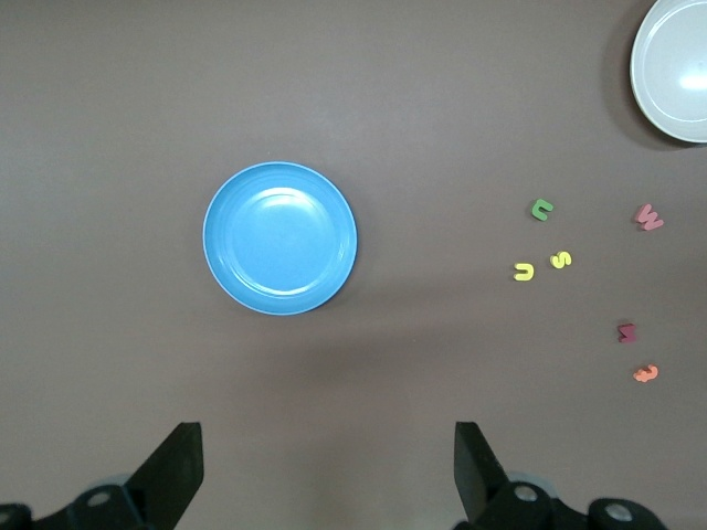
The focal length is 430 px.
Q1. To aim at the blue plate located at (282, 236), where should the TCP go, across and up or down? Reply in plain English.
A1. To aim the arm at the blue plate, jog it 3.5 inches to the left and 2.8 inches up.

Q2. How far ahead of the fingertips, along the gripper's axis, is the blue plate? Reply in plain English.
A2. To be level with the blue plate, the gripper must still advance 16.1 inches.

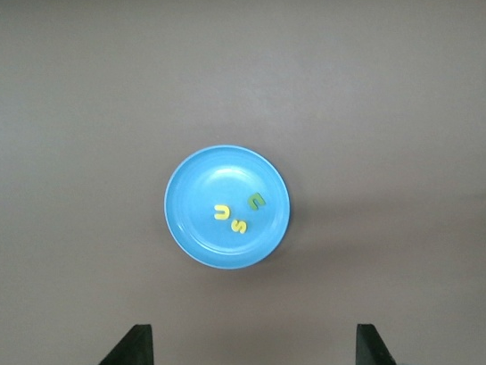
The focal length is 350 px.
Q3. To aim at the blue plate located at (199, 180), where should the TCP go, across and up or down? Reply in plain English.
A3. To aim the arm at the blue plate located at (199, 180), jog it 4.6 inches to the left and 2.4 inches up.

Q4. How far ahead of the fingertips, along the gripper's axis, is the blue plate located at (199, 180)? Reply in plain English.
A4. To be level with the blue plate located at (199, 180), the gripper must still advance 15.7 inches.

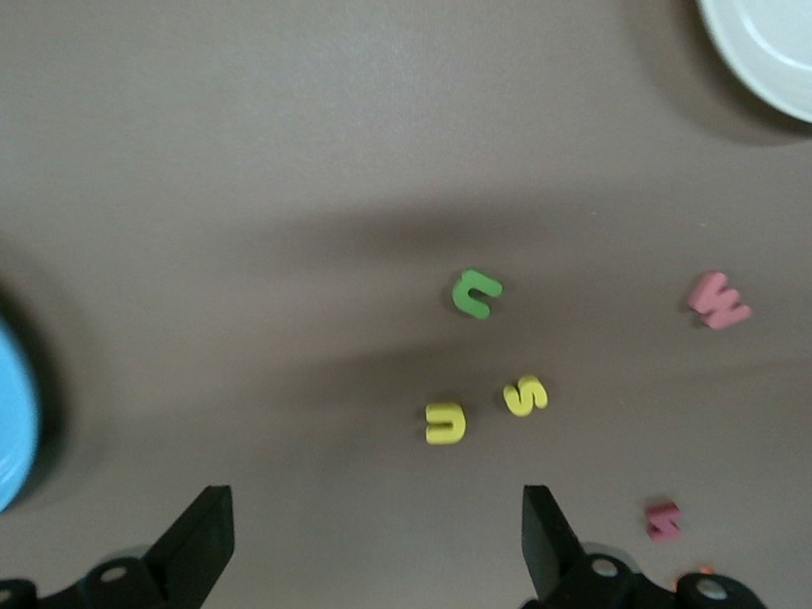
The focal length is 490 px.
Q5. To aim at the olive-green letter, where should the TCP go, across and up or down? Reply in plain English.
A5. To aim the arm at the olive-green letter, jog it 1.9 inches to the right and 2.4 inches up.

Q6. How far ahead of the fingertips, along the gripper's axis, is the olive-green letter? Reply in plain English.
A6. To be level with the olive-green letter, the gripper must still advance 4.9 inches.

